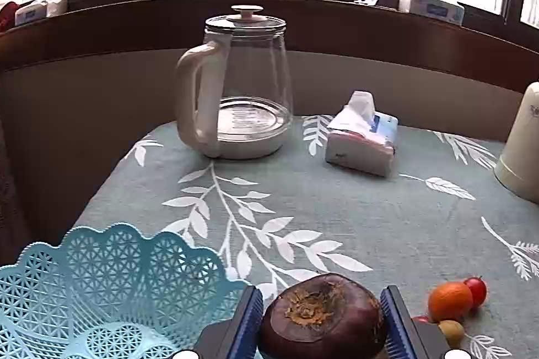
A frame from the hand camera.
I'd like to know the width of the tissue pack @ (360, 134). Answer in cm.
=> 9.7 centimeters
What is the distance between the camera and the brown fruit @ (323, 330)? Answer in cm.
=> 10.0 centimeters
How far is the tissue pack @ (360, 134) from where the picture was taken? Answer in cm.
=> 45.5 centimeters
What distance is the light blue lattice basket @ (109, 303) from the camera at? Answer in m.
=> 0.229 meters
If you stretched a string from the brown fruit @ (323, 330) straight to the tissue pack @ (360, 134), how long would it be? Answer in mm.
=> 386 millimeters
